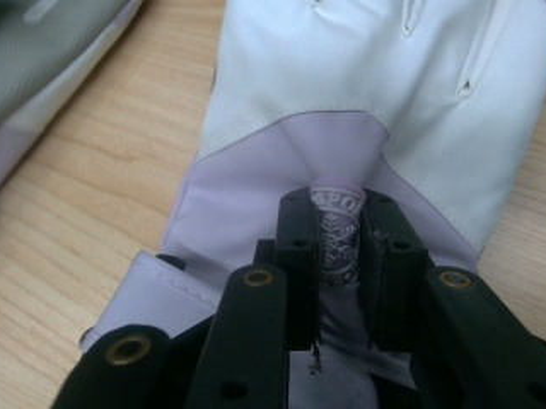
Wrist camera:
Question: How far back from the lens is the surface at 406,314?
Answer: 7.1 centimeters

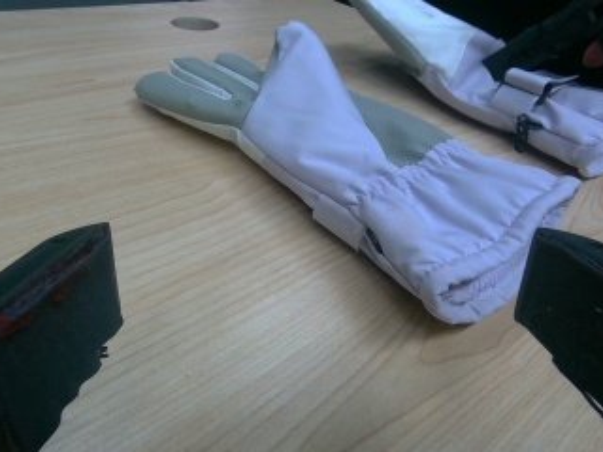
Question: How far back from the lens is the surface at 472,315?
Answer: 15.5 centimeters

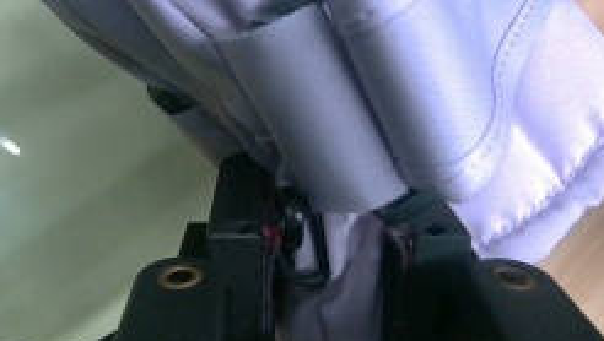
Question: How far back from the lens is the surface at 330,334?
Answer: 8.6 centimeters

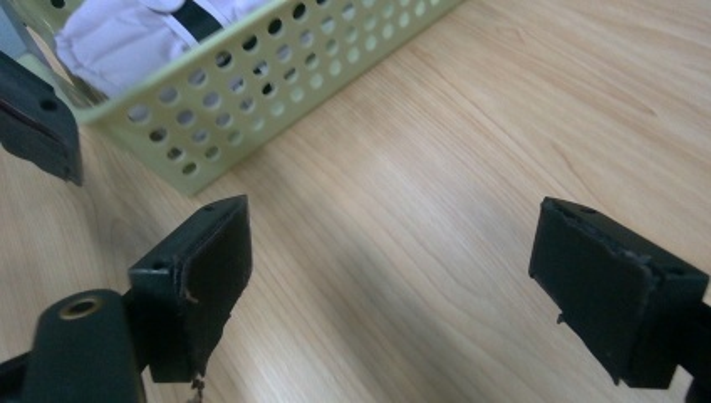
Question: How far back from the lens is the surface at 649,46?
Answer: 23.5 centimeters

